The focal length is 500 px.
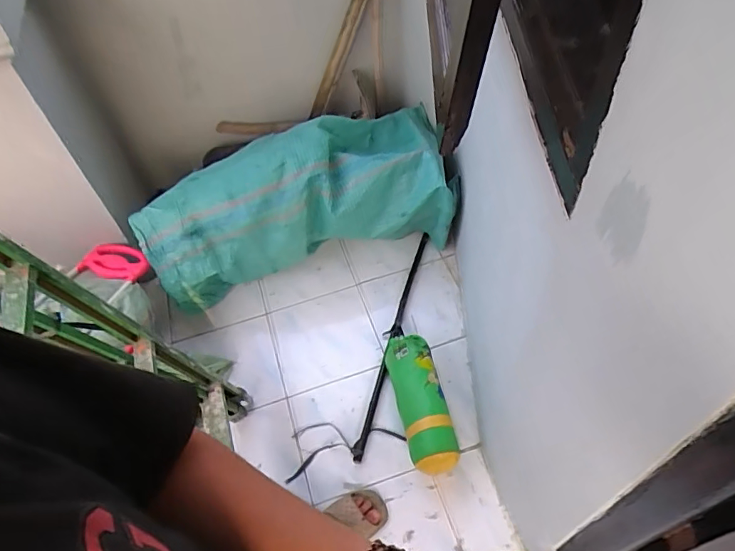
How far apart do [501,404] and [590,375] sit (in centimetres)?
23.1

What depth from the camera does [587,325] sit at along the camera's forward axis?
1.189 m

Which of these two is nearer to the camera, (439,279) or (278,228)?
(278,228)

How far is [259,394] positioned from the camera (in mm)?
1375

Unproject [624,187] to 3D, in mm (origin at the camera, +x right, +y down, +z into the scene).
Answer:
(252, -86, 491)

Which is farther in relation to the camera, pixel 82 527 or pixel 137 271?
pixel 137 271

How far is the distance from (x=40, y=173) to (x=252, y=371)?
2.435ft

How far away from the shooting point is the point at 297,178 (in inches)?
54.26

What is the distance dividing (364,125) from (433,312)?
0.647 meters

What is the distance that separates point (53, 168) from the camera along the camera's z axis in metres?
1.253

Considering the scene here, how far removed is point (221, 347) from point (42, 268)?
77.8cm

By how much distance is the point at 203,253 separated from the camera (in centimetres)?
144.3

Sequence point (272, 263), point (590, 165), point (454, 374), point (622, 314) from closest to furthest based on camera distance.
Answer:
point (590, 165)
point (622, 314)
point (454, 374)
point (272, 263)

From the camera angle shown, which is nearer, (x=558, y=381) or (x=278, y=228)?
(x=558, y=381)

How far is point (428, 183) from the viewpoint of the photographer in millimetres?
1462

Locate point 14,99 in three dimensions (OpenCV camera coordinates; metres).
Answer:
(-0.796, -0.397, 1.129)

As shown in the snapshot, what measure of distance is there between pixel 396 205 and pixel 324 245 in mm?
278

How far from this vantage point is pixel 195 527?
0.290m

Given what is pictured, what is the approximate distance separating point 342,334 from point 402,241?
0.386 m

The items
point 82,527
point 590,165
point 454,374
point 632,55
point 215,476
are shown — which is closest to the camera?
point 82,527

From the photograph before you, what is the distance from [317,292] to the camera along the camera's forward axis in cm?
157.8

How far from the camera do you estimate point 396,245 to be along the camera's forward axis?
1.685 meters

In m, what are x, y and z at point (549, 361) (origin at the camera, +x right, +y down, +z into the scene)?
(0.449, 0.212, 1.236)
